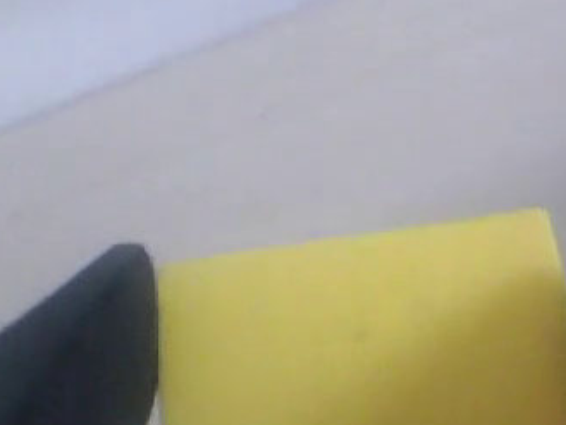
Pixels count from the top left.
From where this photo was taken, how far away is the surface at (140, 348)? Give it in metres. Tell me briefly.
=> In this image, the depth of the surface at (140, 348) is roughly 0.124 m.
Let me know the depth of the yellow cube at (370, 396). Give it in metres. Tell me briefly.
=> The yellow cube at (370, 396) appears at a camera distance of 0.108 m.
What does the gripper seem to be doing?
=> Reaching for or handling a yellow block
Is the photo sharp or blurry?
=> Blurry
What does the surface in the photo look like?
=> Plain, pale greyish-beige
